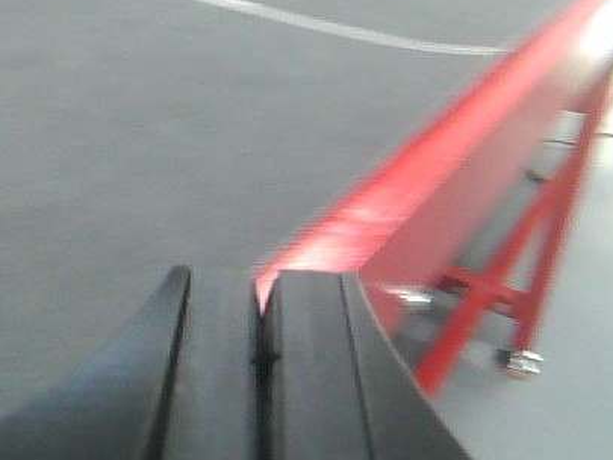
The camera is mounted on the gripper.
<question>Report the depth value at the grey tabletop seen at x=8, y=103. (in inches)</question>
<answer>19.0</answer>
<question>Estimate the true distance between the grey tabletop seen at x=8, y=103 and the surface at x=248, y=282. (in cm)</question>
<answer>41.9</answer>
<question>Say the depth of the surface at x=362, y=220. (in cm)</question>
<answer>38.8</answer>
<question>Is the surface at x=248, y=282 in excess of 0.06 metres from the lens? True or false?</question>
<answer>true</answer>
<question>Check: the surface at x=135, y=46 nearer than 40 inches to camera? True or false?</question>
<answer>true</answer>
